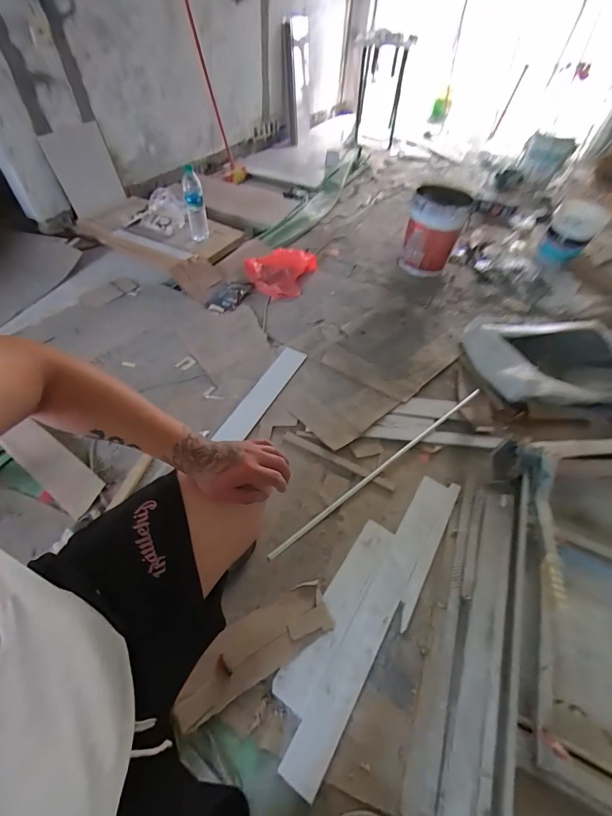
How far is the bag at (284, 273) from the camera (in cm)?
171.5
